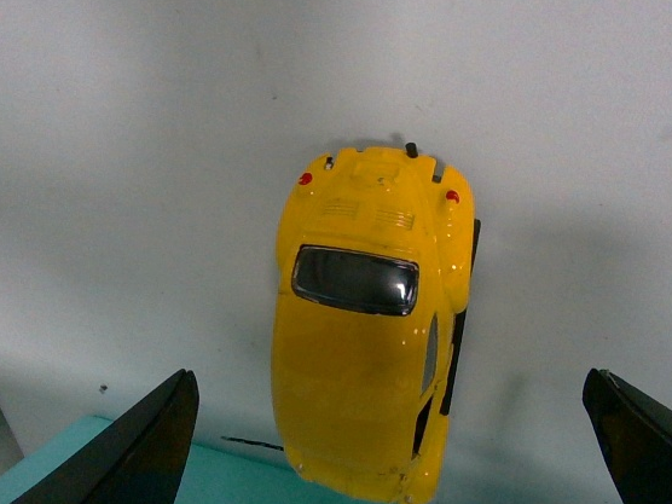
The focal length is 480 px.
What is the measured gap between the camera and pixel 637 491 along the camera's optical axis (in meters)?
0.082

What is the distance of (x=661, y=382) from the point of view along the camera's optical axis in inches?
4.76

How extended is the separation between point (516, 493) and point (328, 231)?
4.53 inches

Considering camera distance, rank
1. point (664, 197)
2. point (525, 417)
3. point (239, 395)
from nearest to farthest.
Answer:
point (664, 197) < point (525, 417) < point (239, 395)

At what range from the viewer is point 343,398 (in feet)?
0.314

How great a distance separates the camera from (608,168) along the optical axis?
105mm

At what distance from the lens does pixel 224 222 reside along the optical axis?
5.70 inches

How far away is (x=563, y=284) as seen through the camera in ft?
0.387

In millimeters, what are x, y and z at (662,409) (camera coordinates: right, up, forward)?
(57, -28, 82)

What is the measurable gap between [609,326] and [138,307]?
0.489 feet

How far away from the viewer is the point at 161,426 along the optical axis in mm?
81

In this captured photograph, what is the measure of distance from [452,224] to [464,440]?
0.083 m

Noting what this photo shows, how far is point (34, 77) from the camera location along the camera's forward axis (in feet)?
0.475

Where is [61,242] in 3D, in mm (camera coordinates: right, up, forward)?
(-97, 3, 170)

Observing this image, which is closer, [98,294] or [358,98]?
[358,98]

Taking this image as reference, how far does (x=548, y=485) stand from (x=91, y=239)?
16.9 centimetres

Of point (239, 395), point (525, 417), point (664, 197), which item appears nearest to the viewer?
point (664, 197)

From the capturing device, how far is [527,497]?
149 mm

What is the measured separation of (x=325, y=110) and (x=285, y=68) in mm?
14

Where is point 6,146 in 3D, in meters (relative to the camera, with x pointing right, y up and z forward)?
(-0.108, 0.034, 0.160)

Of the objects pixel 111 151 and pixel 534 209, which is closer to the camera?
pixel 534 209

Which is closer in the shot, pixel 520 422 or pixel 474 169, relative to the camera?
pixel 474 169

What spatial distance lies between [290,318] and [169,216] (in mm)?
72
